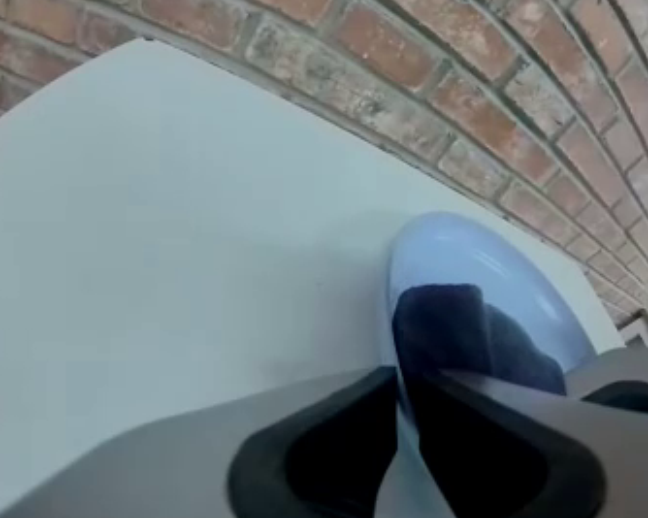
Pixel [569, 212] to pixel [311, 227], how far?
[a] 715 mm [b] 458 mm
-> b
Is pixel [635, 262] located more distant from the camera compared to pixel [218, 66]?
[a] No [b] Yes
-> b
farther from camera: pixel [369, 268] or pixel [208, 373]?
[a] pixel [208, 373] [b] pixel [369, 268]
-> b
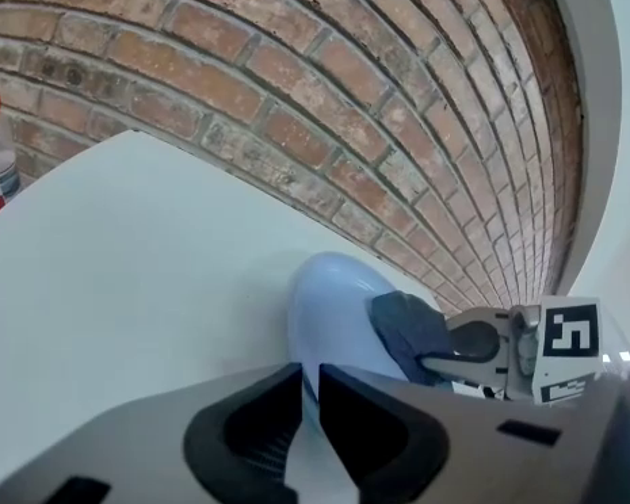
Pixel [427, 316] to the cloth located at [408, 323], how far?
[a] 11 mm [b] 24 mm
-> b
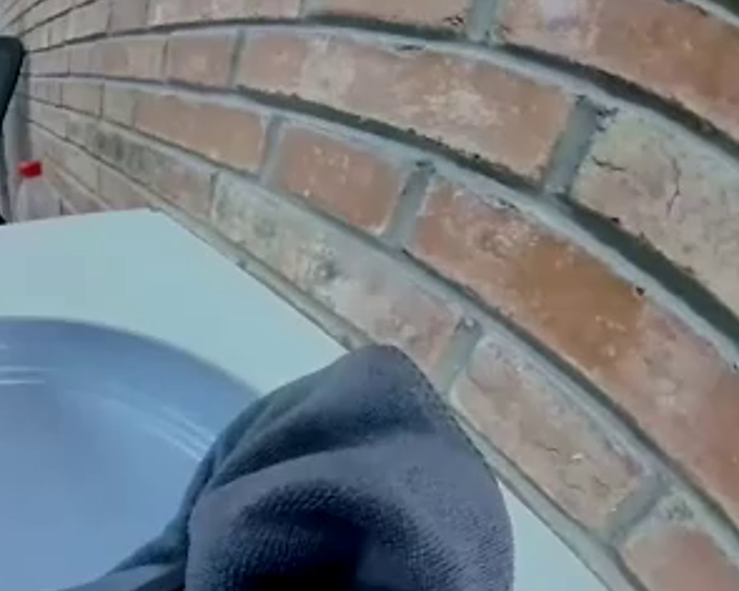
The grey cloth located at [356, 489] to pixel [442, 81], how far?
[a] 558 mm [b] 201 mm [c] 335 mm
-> b
